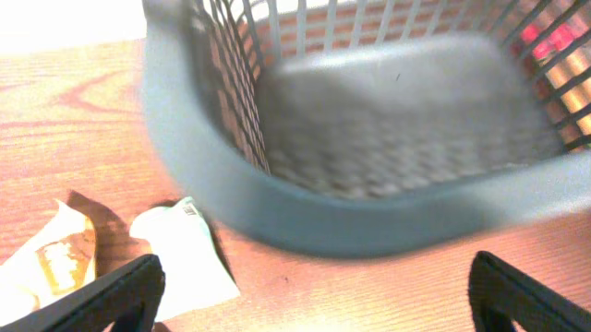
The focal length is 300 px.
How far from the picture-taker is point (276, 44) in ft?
1.18

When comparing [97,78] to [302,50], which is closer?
[302,50]

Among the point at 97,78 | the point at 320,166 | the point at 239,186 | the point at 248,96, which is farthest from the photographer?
the point at 97,78

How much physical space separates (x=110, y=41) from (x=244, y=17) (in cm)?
27.2

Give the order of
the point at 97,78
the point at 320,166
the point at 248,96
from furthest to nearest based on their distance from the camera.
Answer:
the point at 97,78 > the point at 320,166 > the point at 248,96

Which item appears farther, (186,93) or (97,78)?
(97,78)

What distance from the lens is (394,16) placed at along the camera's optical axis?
1.249 feet

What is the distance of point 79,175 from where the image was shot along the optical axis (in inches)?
14.49

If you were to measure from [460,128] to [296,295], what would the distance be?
0.929ft

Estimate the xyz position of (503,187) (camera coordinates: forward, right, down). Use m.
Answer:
(0.094, 0.065, 0.007)

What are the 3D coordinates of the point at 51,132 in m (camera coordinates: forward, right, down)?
(0.388, -0.323, -0.044)

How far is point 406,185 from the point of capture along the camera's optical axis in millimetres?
345

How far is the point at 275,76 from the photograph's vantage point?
1.275ft

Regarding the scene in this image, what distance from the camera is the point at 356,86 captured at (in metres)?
0.39

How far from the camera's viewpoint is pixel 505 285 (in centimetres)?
7.5

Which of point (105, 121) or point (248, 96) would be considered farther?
point (105, 121)

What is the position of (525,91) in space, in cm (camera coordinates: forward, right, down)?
(39.0, 30.0, -9.8)

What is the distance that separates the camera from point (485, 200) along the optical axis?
0.300 feet

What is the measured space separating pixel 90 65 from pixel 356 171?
15.90 inches

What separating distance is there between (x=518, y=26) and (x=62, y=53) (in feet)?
2.05

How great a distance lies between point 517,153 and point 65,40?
2.100 ft

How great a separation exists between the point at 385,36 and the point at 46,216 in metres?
0.48

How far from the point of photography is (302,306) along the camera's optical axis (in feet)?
1.06
